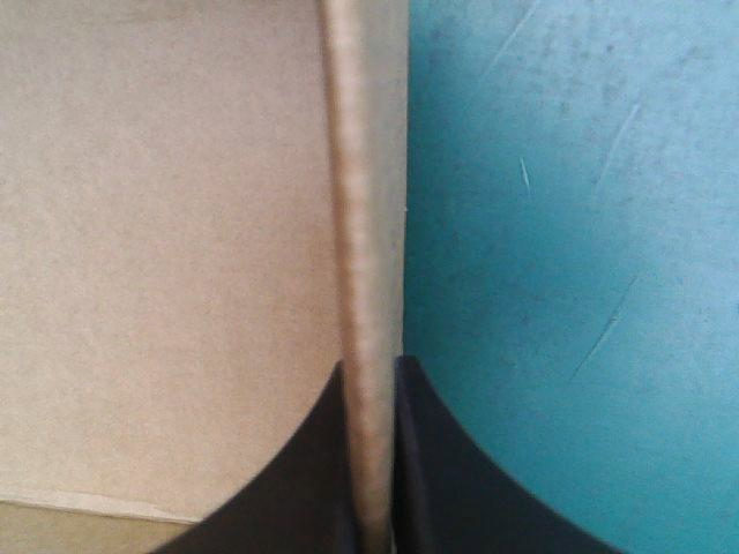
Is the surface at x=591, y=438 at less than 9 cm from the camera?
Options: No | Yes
No
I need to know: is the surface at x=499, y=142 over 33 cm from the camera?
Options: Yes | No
No
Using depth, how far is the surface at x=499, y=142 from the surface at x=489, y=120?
0.8 cm
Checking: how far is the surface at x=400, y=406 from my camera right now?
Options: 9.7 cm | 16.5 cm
9.7 cm
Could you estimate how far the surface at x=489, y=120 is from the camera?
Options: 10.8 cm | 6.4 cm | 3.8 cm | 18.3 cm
18.3 cm
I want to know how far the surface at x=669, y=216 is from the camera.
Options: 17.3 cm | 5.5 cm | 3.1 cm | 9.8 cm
17.3 cm
